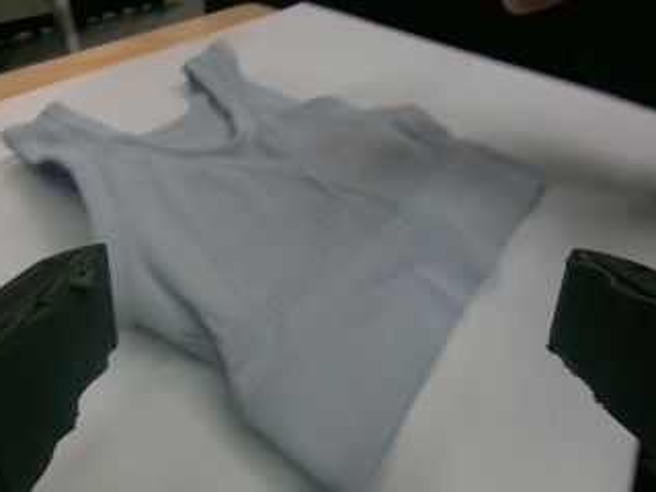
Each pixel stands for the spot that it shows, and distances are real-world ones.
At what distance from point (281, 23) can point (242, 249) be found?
18.75 inches

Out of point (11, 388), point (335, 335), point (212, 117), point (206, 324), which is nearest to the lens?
point (11, 388)

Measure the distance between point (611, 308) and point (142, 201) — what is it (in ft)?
0.684

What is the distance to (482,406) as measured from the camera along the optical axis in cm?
22.1

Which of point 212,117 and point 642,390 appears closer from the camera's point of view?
point 642,390

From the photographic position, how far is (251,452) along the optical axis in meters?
0.189

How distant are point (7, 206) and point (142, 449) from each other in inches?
7.81

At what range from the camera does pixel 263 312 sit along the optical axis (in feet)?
0.703

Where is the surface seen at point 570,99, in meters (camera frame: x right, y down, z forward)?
(0.267, -0.162, 0.513)

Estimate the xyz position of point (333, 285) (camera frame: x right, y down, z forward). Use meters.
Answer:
(0.002, 0.021, 0.238)

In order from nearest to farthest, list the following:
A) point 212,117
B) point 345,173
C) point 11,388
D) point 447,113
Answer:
point 11,388
point 345,173
point 212,117
point 447,113

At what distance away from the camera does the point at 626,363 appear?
76 mm

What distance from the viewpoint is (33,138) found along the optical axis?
0.930 feet

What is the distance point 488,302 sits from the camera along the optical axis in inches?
10.73

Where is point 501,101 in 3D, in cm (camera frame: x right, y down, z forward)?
(18.2, -15.3, 48.7)

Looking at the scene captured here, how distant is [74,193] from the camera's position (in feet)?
0.956

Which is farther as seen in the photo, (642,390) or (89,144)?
(89,144)

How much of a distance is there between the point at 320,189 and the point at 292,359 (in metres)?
0.112

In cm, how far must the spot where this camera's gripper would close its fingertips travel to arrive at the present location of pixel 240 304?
10.8

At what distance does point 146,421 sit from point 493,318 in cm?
19.2

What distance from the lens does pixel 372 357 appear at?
0.227 meters

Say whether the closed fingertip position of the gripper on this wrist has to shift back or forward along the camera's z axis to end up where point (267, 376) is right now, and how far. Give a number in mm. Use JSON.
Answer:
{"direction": "forward", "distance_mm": 79}

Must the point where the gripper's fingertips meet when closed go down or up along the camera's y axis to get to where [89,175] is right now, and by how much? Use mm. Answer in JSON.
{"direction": "up", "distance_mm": 45}

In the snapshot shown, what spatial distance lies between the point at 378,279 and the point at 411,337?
0.036m

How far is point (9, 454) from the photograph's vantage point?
5.7 centimetres

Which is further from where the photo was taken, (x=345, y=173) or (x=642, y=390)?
(x=345, y=173)

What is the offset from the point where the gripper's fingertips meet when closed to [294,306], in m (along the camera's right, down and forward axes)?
(-0.017, 0.023, 0.108)
